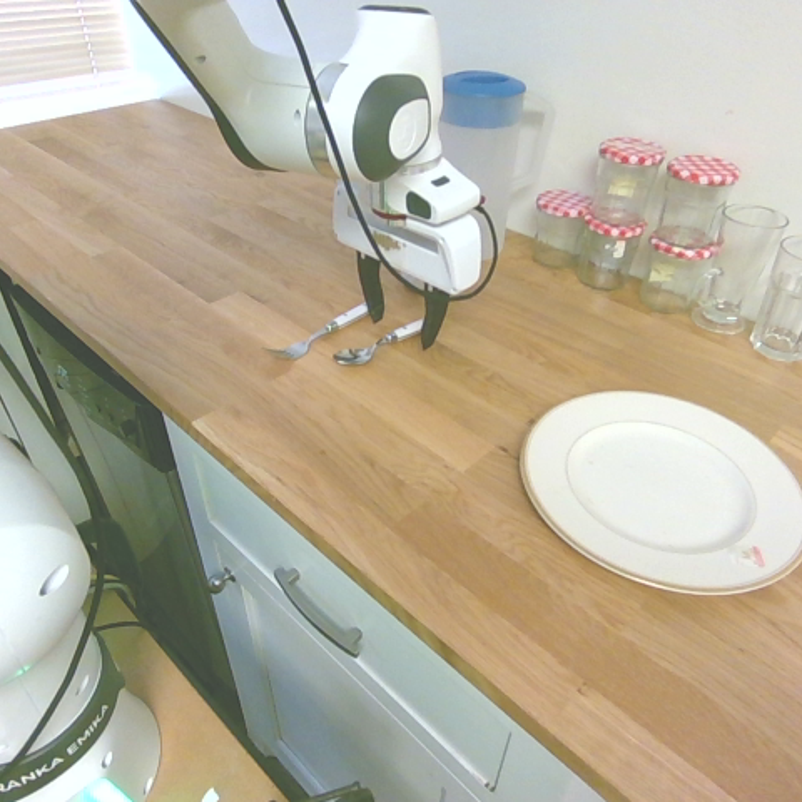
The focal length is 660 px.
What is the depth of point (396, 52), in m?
0.55
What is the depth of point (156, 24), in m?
0.46
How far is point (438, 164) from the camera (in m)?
0.65
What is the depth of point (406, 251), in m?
0.70
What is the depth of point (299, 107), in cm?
54.0
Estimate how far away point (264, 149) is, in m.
0.57
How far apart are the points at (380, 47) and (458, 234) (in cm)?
18.0
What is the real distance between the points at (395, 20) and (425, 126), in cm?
8.7
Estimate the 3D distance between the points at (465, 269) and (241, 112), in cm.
25.5
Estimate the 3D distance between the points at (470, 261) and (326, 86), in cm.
22.0
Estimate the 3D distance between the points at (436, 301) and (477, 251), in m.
0.08
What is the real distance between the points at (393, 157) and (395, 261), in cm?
18.2
